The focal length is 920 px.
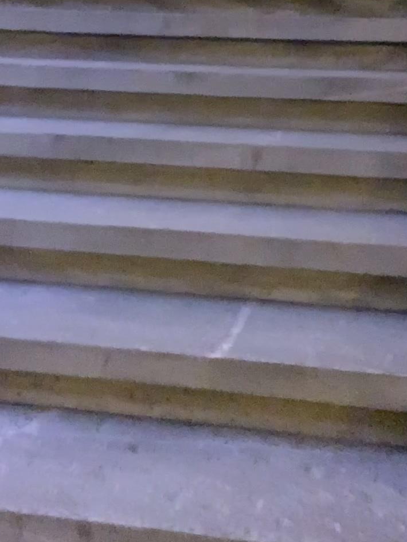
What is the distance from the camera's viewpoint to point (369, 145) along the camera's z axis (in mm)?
2244

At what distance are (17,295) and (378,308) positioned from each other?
2.47 ft

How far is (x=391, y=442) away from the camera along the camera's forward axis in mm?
1665

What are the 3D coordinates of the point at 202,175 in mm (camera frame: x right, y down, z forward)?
(-3, -242, 2320)

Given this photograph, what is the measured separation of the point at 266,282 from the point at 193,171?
1.47 ft

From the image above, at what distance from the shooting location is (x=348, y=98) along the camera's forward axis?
251cm

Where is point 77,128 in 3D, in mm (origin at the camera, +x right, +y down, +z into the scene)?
(-323, -366, 2338)

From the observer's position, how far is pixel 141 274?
2.05 metres

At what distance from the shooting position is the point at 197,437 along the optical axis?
1.69 metres

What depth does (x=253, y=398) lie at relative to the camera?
171cm

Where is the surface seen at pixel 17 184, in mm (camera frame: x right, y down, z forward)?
(-464, -217, 2285)

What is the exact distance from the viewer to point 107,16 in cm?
285

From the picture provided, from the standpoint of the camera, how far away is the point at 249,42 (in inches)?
110

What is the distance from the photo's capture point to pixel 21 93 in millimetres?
2680
